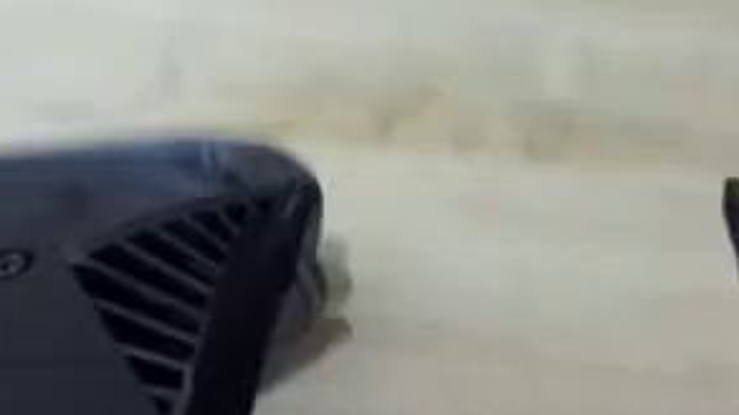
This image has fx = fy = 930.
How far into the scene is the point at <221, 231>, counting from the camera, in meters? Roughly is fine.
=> 0.17 meters.
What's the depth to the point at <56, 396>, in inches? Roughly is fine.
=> 5 inches.
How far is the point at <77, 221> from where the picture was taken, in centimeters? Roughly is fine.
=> 32 centimeters.
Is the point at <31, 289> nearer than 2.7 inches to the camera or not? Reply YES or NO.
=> NO.
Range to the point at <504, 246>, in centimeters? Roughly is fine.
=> 40 centimeters.
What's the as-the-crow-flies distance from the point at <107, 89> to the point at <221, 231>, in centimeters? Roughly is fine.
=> 33 centimeters.
